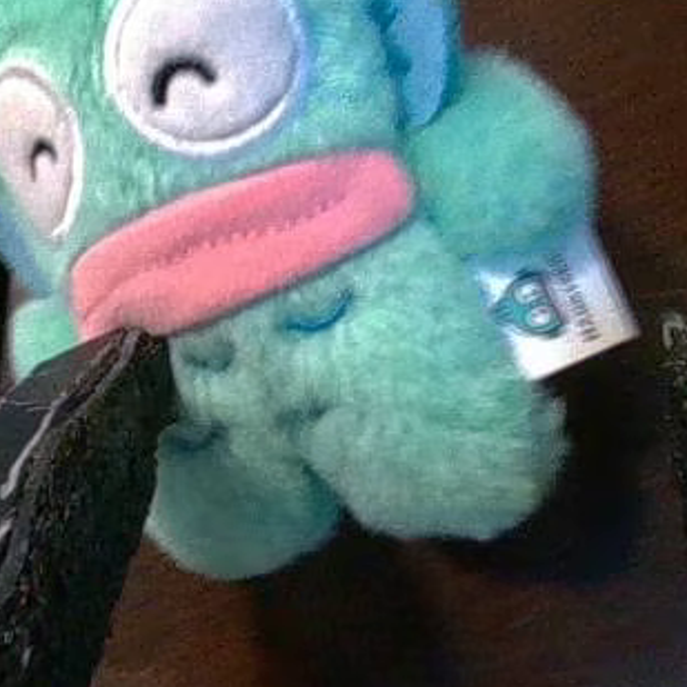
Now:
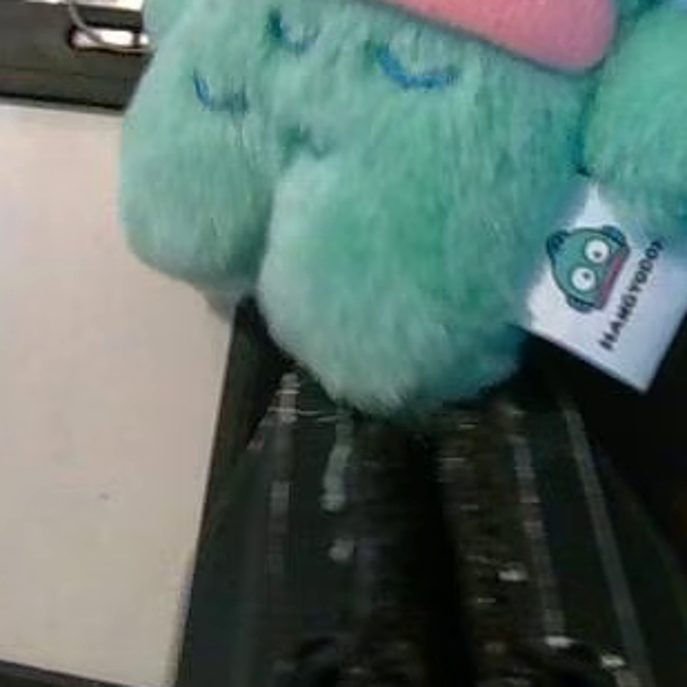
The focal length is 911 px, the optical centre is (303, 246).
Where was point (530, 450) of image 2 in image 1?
on the gripper
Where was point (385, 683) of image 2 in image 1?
on the gripper
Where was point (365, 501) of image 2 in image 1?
on the gripper
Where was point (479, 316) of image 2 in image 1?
moved
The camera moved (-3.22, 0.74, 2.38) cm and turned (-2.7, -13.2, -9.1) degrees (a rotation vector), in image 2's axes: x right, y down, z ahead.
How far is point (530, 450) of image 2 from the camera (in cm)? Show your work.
Match in image 1: it moves with the camera, so can't triangulate
Estimated depth ≈ 7.6 cm
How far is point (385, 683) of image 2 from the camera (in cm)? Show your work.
Match in image 1: it moves with the camera, so can't triangulate
Estimated depth ≈ 6.2 cm
